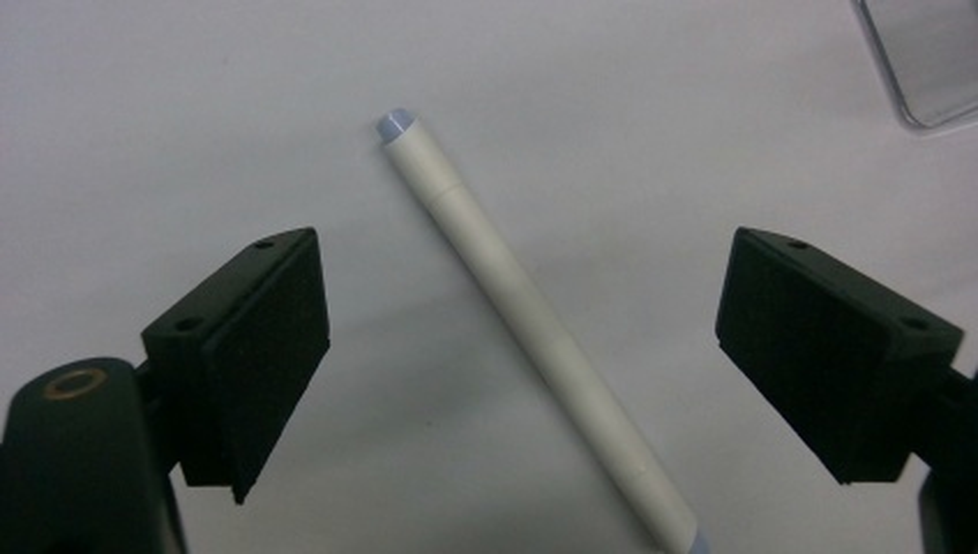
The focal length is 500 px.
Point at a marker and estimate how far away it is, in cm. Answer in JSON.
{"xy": [612, 435], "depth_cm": 14.0}
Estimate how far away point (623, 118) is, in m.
0.160
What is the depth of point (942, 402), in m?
0.067
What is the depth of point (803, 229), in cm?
15.9
